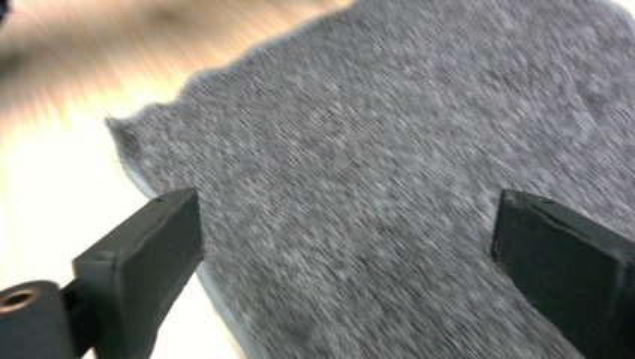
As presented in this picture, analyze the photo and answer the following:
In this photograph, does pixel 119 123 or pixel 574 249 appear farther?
pixel 119 123

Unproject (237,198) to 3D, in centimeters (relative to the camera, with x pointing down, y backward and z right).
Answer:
(0.9, -15.5, -3.8)

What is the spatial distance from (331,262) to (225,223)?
52mm

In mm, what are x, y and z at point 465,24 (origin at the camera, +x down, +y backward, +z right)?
(-99, -206, 94)

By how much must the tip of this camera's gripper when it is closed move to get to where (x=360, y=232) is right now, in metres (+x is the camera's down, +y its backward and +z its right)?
(0.017, -0.031, 0.010)

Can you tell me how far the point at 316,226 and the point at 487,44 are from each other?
155 mm

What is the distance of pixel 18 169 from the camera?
0.174m

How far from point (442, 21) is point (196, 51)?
0.525ft

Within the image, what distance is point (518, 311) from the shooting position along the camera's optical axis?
0.406 feet

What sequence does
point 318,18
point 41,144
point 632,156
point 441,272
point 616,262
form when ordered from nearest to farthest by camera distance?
1. point 616,262
2. point 441,272
3. point 632,156
4. point 41,144
5. point 318,18

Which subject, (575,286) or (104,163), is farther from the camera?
(104,163)

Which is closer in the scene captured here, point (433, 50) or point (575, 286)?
point (575, 286)

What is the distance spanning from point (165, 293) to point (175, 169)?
0.105 m

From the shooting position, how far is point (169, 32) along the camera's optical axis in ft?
0.730

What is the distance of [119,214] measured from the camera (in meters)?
0.155

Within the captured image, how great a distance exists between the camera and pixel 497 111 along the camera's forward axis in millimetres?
171

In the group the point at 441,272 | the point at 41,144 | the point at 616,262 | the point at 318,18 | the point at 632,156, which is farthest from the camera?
the point at 318,18

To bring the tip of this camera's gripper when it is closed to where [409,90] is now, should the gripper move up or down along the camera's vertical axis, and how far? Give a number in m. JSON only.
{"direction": "up", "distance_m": 0.056}

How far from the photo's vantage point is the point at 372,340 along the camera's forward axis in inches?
4.80

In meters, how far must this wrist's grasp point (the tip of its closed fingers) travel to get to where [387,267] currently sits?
0.043

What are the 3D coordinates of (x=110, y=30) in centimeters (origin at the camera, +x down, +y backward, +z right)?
(-10.5, -22.8, -14.6)

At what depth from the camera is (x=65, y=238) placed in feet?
0.497

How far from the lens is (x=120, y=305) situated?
0.058 m

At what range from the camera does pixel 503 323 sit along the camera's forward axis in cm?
12.2

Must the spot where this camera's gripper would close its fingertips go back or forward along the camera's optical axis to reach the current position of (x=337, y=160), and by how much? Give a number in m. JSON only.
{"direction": "forward", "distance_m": 0.049}

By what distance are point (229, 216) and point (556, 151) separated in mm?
159
